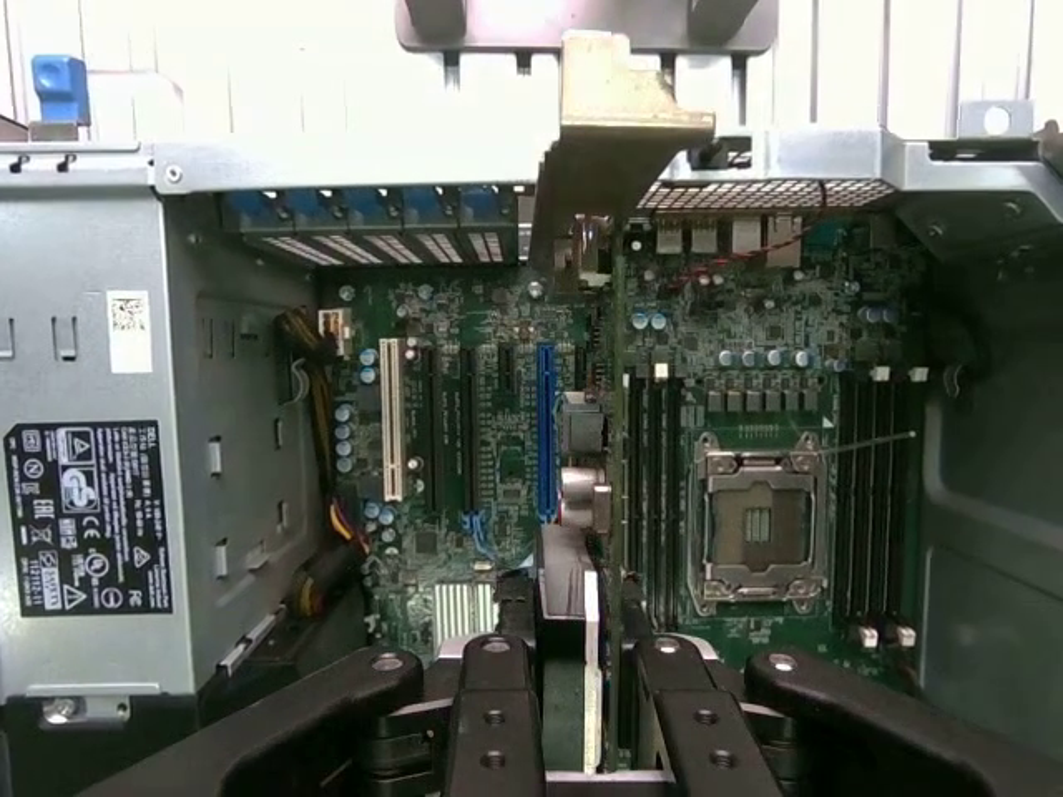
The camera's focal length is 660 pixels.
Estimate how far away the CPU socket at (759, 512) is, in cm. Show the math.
Physical size ~ 8.2 cm
Endpoints: (759, 452), (759, 600)
Apparent size = 600 - 452 = 148 px
Distance = focal length * physical size / apparent size = 660 * 8.2 / 148 = 36.6 cm
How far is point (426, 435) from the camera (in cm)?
35.4
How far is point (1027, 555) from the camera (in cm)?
28.3
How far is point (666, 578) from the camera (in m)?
0.360
